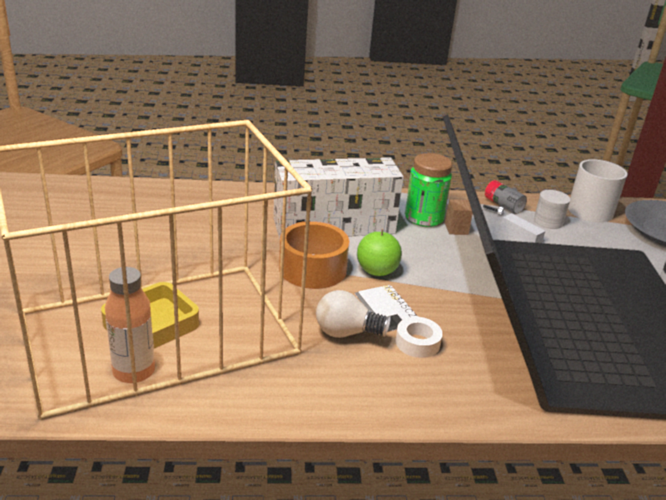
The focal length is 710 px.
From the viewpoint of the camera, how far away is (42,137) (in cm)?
178.8

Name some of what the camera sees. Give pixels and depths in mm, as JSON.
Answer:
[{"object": "jar", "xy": [429, 189], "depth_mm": 1037}, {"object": "bottle", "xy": [137, 327], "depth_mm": 713}, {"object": "mug", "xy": [597, 191], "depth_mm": 1106}, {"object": "card", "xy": [386, 304], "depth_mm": 900}]

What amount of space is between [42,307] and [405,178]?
2.089m

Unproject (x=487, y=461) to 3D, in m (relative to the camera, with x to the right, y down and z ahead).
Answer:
(0.349, 0.477, 1.598)

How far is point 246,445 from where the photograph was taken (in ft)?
2.291

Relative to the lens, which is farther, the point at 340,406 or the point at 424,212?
the point at 424,212

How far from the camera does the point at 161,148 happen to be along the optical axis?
2.857 m

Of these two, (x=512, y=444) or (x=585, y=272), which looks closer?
(x=512, y=444)

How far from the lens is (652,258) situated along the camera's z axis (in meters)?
1.049

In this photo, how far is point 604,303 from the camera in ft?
3.008

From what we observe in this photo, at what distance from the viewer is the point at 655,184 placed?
7.935 feet

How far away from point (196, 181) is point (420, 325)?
488mm

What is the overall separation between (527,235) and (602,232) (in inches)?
5.51

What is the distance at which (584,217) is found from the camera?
44.67 inches

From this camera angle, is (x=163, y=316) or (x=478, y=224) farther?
(x=163, y=316)

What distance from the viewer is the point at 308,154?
2.917 metres

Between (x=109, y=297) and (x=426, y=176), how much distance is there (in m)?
0.510

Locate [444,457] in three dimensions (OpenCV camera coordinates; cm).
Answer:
(11.4, 21.3, 72.5)
